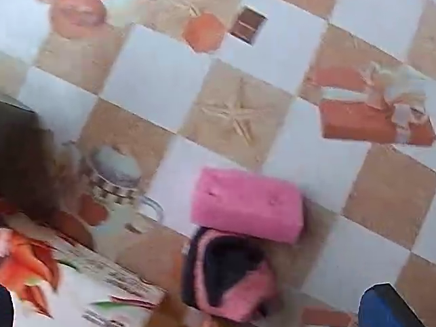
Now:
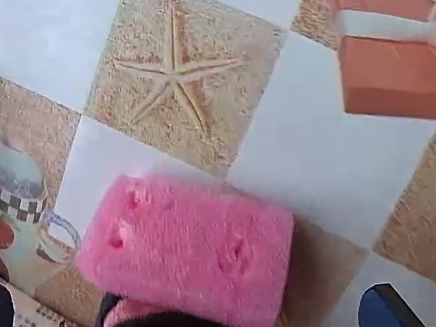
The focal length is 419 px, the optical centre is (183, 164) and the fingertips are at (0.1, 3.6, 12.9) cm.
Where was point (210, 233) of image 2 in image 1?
[261, 192]
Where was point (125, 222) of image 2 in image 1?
[215, 185]
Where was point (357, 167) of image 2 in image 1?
[330, 167]
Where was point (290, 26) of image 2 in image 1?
[296, 94]
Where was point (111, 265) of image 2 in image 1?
[209, 206]
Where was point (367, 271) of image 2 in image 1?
[339, 227]
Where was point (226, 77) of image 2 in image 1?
[263, 118]
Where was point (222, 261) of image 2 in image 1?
[270, 205]
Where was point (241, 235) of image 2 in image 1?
[279, 192]
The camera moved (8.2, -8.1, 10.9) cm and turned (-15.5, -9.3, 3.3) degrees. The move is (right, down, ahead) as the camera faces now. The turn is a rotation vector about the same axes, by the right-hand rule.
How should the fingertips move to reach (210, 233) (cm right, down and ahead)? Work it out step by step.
In image 1: (261, 192)
Lens distortion: small
With the camera's turn undone = (261, 192) rotated by (15.5, 9.3, -3.3) degrees = (335, 69)
Shift in y = 69 - 233 = -164 px
Pixels from centre = 69 - 164 = -95 px
Depth = (focal length * move down - pixels from centre * move ahead) / shift = (419 * (-8.1) - (-95) * 10.9) / (-164) = (-3393.9 - (-1035.5)) / (-164) = -2358.4 / (-164) = 14.4 cm
Right of the camera = (x - centre x) * depth / focal length = (210 - 183) * 14.4 / 419 = 0.9 cm
Down from the camera = (y - centre y) * depth / focal length = (233 - 164) * 14.4 / 419 = 2.4 cm
Offset = (right, down, depth) - fingertips = (0.9, 2.4, 14.4) - (0.1, 3.6, 12.9) = (0.8, -1.2, 1.5) cm
If I closed now, would that point be between the fingertips? no
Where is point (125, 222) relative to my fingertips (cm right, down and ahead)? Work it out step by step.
In image 1: (215, 185)
Lens distortion: small
With the camera's turn undone = (215, 185) rotated by (15.5, 9.3, -3.3) degrees = (285, 65)
Shift in x = 285 - 125 = 160 px
Pixels from centre = 285 - 183 = 102 px
Depth = (focal length * move right - pixels from centre * move ahead) / shift = (419 * 8.2 - 102 * 10.9) / 160 = (3435.8 - 1111.8) / 160 = 2324 / 160 = 14.5 cm
Right of the camera = (x - centre x) * depth / focal length = (125 - 183) * 14.5 / 419 = -2.0 cm
Down from the camera = (y - centre y) * depth / focal length = (222 - 164) * 14.5 / 419 = 2.0 cm
Offset = (right, down, depth) - fingertips = (-2.0, 2.0, 14.5) - (0.1, 3.6, 12.9) = (-2.1, -1.6, 1.6) cm
If I closed now, would that point be between the fingertips? no
